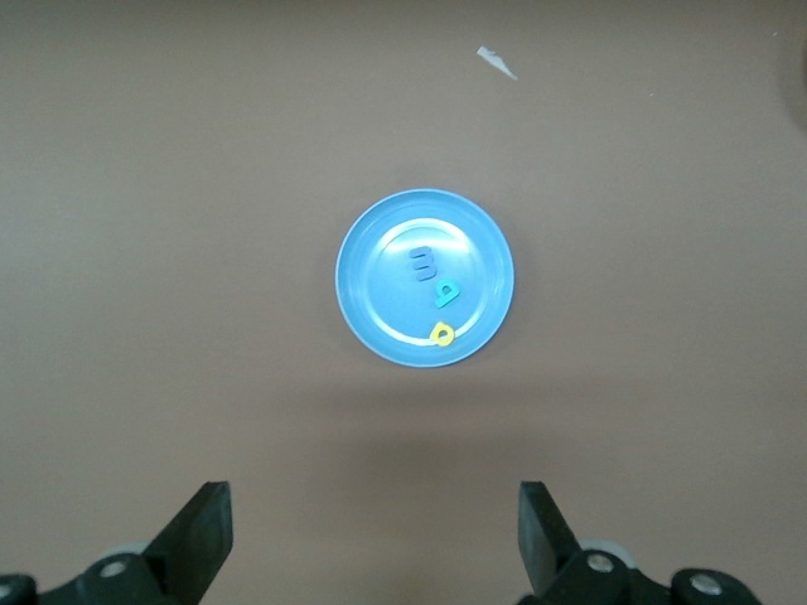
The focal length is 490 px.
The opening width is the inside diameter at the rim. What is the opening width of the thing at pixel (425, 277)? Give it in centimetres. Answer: 18.6
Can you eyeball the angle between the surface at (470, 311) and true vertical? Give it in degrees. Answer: 86
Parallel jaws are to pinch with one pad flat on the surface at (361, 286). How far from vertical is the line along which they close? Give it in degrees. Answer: 22
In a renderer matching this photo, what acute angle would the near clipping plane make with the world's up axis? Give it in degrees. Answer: 84
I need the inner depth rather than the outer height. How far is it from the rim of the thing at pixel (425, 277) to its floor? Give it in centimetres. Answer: 1.6
